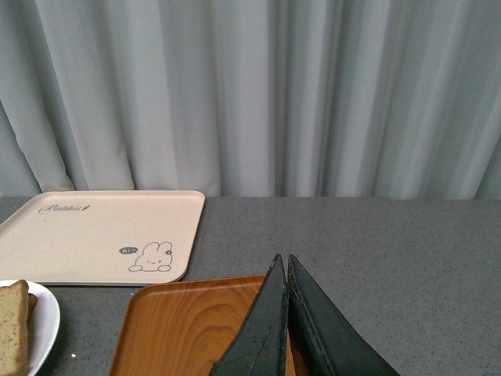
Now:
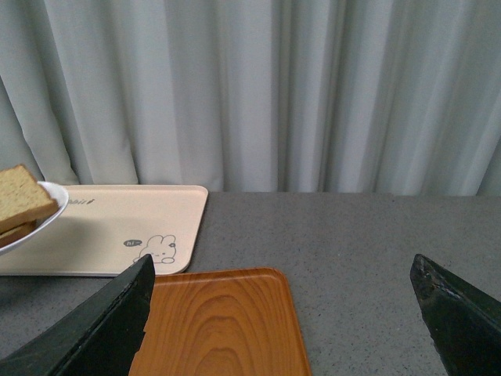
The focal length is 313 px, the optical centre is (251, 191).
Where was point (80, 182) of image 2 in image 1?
[75, 187]
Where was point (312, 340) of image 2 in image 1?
hidden
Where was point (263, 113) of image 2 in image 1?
[260, 118]
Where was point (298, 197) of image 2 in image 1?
[296, 202]
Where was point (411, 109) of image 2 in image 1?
[409, 112]
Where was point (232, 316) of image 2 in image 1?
[230, 326]
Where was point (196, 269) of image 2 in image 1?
[193, 277]
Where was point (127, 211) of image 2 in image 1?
[123, 217]
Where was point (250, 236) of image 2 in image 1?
[248, 242]
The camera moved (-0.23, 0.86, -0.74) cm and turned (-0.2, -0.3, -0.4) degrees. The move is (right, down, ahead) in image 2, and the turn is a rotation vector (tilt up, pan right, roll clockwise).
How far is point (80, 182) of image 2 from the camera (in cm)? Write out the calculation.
In image 1: (75, 187)
Lens distortion: small
Corrected for the turn = (75, 187) rotated by (0.2, 0.3, 0.4) degrees = (77, 185)
Parallax in x = 77 - 80 = -3 px, too small to triangulate
Depth by eye ≈ 71.9 cm
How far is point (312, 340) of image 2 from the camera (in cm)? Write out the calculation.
In image 1: hidden, so can't triangulate
Depth by eye ≈ 38.4 cm
